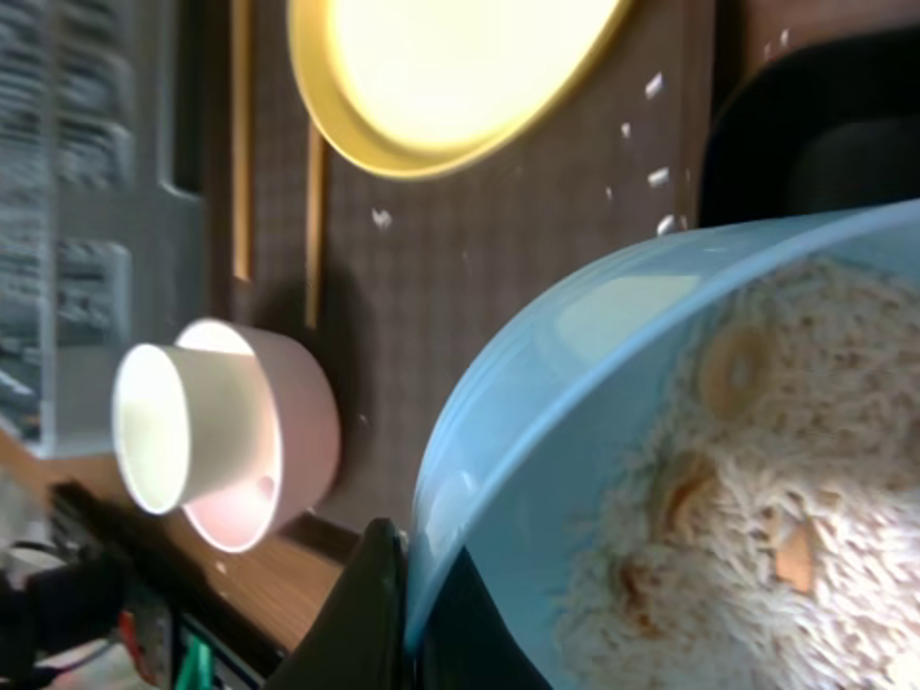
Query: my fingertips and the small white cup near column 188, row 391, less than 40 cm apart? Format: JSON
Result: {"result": true}
